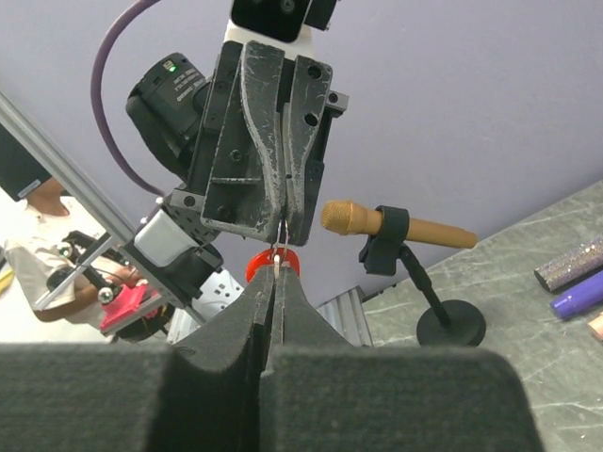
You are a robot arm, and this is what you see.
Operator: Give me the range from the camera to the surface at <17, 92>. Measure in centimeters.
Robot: 64.2
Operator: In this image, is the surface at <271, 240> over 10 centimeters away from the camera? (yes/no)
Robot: yes
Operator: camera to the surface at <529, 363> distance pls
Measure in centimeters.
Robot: 56.6
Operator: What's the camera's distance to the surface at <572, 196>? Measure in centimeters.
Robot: 76.4
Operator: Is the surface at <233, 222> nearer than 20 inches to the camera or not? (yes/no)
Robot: yes
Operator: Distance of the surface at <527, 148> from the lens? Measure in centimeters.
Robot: 75.3
